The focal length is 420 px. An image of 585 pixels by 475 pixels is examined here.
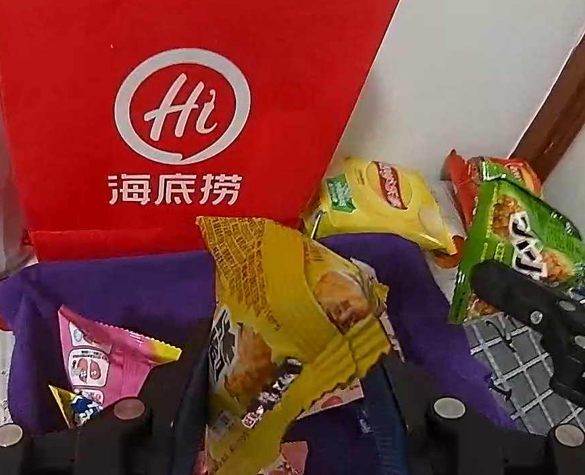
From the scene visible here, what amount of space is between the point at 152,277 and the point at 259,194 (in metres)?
0.105

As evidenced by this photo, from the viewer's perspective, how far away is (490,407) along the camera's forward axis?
0.288m

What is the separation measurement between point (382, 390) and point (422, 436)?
0.020m

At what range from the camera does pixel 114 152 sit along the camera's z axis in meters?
0.243

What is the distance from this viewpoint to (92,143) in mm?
232

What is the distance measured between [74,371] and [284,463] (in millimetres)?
123

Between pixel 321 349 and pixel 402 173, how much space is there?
0.418 meters

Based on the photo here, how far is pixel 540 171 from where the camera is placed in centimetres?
61.5

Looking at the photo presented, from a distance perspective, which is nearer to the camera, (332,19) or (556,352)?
(556,352)

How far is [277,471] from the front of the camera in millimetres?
190

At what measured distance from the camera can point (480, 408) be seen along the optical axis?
0.953 feet

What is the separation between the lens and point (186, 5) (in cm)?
18.4

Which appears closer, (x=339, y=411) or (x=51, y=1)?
(x=51, y=1)

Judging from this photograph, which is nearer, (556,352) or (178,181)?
(556,352)

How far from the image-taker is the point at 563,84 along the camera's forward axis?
1.693 feet

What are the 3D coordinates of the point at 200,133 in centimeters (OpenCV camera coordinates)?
(-5.8, -6.6, 25.5)

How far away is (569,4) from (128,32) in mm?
564

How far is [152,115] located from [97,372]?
152mm

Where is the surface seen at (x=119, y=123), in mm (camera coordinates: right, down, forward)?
(-105, -68, 229)

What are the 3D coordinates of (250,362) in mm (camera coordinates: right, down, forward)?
(-9, 27, 86)

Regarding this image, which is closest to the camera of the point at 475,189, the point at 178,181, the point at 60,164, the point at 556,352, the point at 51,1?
the point at 556,352

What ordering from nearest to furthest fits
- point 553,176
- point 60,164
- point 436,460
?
1. point 436,460
2. point 60,164
3. point 553,176

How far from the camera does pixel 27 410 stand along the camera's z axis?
19.6cm
